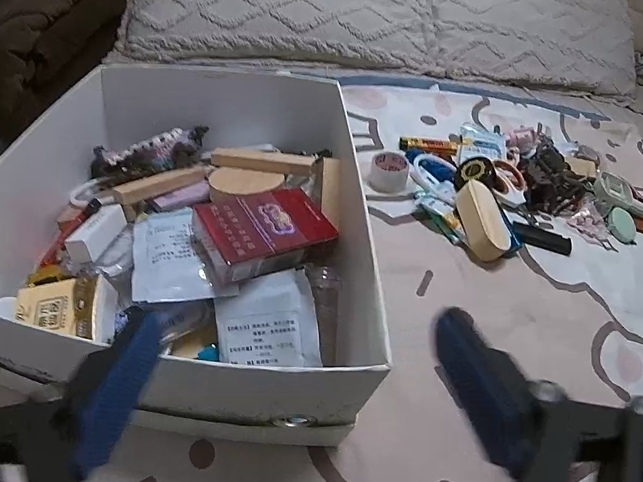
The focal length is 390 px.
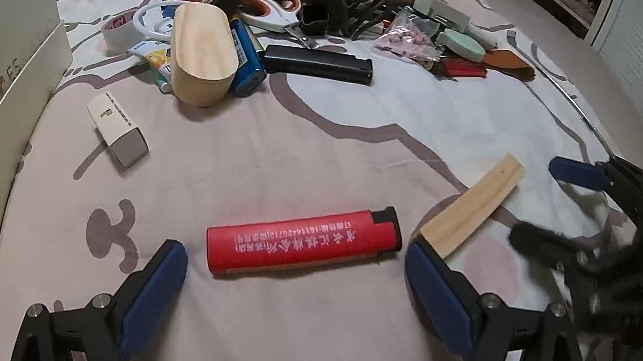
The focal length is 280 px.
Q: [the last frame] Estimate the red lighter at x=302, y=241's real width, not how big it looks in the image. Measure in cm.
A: 1.9
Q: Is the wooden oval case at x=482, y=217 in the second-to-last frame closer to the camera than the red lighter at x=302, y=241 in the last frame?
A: No
